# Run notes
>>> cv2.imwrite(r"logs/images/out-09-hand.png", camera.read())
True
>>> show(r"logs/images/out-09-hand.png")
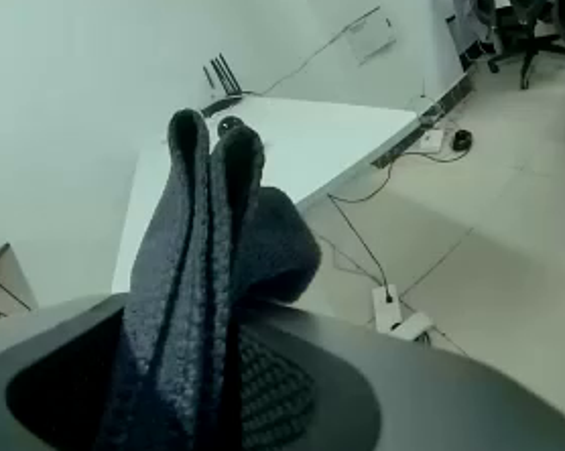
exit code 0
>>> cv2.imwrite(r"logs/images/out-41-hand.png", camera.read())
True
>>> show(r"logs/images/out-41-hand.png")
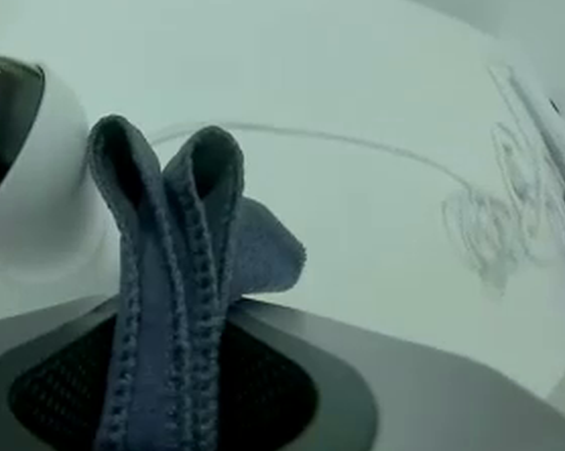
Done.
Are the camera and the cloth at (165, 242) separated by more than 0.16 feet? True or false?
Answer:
true
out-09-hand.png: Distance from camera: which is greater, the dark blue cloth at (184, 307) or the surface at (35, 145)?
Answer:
the surface at (35, 145)
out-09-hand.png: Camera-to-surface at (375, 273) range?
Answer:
4.3 feet
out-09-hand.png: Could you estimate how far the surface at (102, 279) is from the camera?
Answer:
5.3 feet
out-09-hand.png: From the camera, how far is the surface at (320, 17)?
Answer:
4.4 feet
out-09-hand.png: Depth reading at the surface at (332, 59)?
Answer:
4.8 feet
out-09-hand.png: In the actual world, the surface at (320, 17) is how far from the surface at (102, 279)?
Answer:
6.1 feet
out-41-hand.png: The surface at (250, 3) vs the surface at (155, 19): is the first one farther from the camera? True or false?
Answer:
true
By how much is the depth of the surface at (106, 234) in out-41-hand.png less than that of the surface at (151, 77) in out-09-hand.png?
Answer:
3.7 feet
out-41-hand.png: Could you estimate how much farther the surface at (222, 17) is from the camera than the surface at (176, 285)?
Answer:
0.6 feet
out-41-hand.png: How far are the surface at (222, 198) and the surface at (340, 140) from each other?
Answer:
0.6 feet
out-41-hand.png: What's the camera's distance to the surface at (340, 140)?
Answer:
0.9 feet
